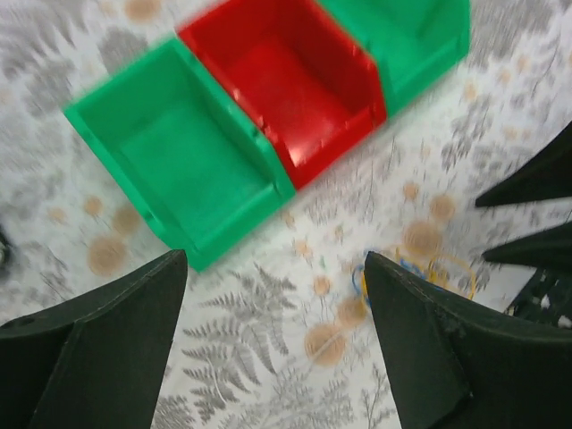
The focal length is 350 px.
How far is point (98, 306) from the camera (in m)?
0.09
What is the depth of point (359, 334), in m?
0.36
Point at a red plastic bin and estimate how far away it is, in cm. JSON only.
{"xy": [281, 55], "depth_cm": 40.6}
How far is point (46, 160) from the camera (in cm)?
38.6
